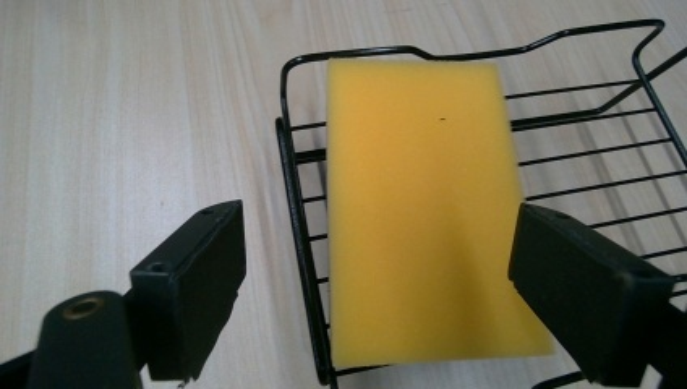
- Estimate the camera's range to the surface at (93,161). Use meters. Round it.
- 0.19 meters
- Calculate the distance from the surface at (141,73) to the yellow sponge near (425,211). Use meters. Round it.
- 0.18 meters
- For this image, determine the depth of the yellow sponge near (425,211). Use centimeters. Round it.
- 13 centimeters
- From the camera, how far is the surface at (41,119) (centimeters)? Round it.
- 19 centimeters
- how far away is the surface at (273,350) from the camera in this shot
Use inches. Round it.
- 6 inches
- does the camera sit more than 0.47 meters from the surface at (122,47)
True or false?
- False
